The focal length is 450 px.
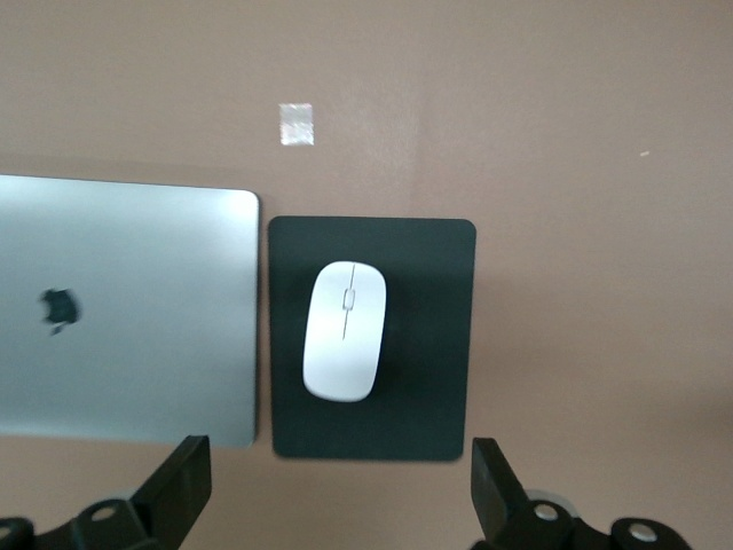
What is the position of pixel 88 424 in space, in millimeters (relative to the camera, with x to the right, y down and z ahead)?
(-235, 121, 367)

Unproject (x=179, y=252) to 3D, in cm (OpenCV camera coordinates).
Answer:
(-14.8, -2.1, 34.2)

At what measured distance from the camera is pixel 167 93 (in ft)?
1.089

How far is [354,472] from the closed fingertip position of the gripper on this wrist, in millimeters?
244

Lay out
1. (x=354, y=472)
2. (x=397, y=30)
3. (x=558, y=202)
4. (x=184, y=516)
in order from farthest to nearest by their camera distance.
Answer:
1. (x=354, y=472)
2. (x=558, y=202)
3. (x=397, y=30)
4. (x=184, y=516)

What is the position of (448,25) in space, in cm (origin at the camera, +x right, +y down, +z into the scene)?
(5.7, -18.6, 32.3)

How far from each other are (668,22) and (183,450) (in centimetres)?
41.1

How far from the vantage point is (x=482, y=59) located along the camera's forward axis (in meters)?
0.327

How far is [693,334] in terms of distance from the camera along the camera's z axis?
1.187ft

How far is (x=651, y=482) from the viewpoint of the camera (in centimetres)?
38.5

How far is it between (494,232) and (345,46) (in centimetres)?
17.9

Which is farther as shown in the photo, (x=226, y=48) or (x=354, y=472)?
(x=354, y=472)

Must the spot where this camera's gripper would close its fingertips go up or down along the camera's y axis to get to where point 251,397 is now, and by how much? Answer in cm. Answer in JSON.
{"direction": "down", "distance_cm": 3.4}

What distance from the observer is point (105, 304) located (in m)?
0.348

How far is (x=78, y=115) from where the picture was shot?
1.099 feet

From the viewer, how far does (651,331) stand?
36.2 centimetres

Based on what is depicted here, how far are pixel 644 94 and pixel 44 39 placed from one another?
44.9 cm

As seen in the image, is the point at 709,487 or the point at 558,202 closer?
the point at 558,202

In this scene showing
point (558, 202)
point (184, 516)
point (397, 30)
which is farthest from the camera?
point (558, 202)

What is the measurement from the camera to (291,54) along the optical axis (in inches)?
12.87

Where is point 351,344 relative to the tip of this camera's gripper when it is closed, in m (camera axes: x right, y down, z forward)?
(-0.005, -0.011, 0.190)

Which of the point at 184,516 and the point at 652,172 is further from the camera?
the point at 652,172

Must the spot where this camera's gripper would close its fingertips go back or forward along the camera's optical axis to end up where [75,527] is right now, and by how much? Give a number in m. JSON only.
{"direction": "back", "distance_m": 0.063}

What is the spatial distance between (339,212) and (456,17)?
16.6cm

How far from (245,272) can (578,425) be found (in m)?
0.306

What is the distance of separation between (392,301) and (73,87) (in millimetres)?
292

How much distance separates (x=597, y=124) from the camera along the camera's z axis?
1.097 feet
